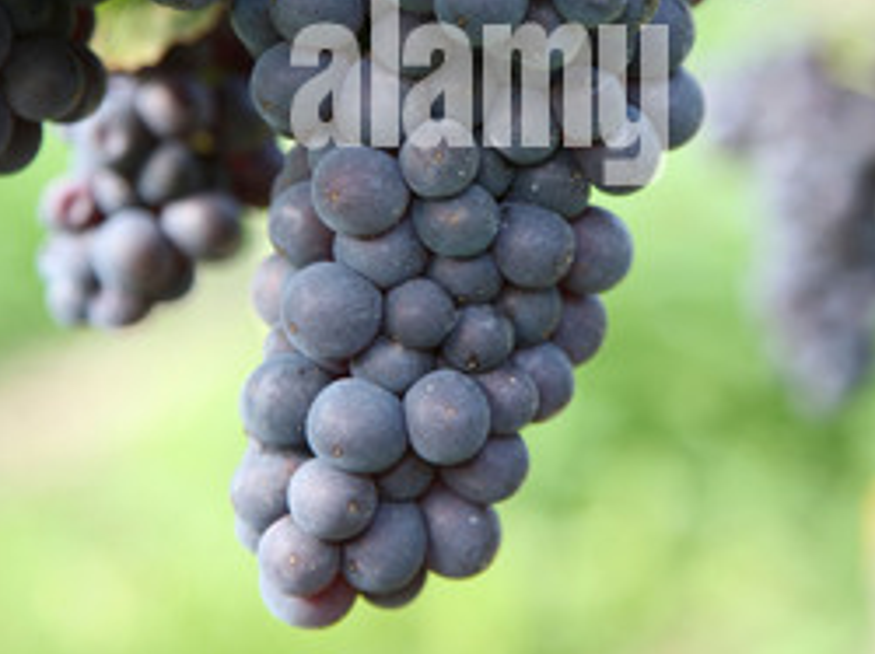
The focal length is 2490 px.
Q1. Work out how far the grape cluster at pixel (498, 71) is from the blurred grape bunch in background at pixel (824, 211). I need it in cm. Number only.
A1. 62.5

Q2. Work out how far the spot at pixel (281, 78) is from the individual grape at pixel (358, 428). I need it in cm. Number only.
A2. 5.1

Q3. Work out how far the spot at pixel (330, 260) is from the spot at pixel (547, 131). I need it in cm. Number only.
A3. 3.8

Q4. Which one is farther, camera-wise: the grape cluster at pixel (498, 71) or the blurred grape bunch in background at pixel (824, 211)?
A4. blurred grape bunch in background

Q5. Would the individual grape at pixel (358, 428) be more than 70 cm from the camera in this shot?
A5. nope

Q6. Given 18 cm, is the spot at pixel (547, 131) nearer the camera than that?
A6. nope

